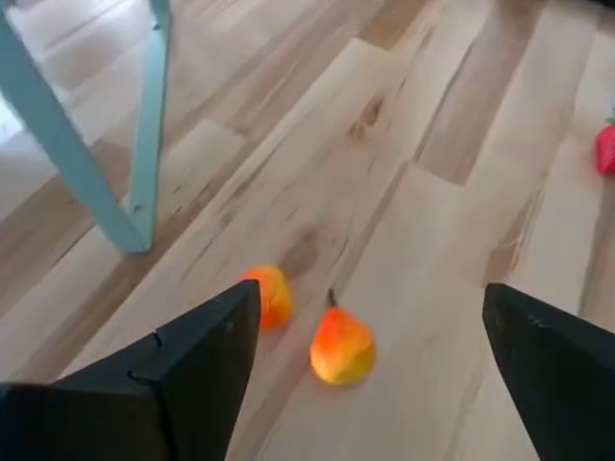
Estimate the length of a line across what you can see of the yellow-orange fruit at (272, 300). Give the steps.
Actual size: about 3.1 cm
Endpoints: (259, 266), (282, 326)
Size in pixels = sqrt((282 - 259)^2 + (326 - 266)^2) = 64 px
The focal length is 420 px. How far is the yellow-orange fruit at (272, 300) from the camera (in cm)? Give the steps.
Distance from the camera = focal length * actual size / size in pixels = 420 * 3.1 / 64 = 20.3 cm
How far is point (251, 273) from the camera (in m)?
0.203
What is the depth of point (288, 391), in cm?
20.0
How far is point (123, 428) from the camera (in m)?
0.050
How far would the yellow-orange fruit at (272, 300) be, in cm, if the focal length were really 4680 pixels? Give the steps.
Distance from the camera = focal length * actual size / size in pixels = 4680 * 3.1 / 64 = 226.7 cm
